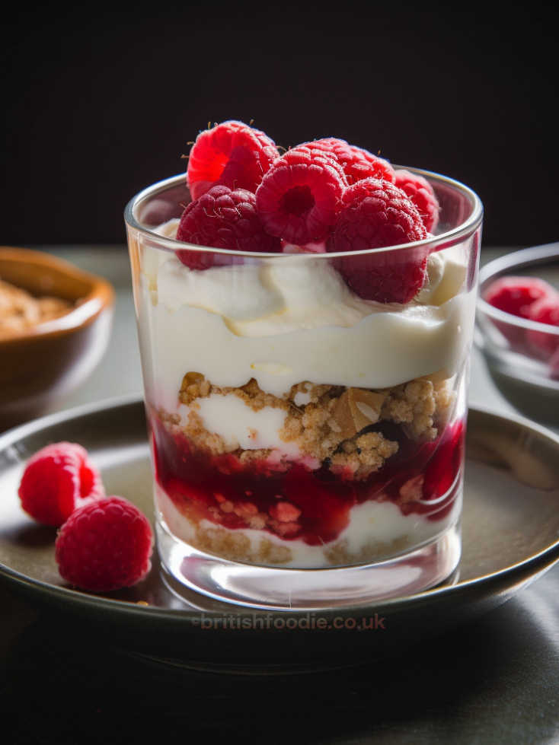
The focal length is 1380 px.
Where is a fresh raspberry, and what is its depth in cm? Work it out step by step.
Pixel: (380, 230)
Edges: (366, 179), (394, 301)
Apparent size = √((394 − 366)² + (301 − 179)²) = 125 px
Real size ≈ 2.7 cm
Depth = focal length × real size / apparent size = 1380 × 2.7 / 125 = 29.8 cm
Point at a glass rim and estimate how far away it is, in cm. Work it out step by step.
Pixel: (432, 240)
Edges: (127, 224), (480, 221)
Apparent size = √((480 − 127)² + (224 − 221)²) = 353 px
Real size ≈ 8.1 cm
Depth = focal length × real size / apparent size = 1380 × 8.1 / 353 = 31.7 cm
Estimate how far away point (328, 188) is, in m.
0.304
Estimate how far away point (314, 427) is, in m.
0.305
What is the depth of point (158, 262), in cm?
31.4
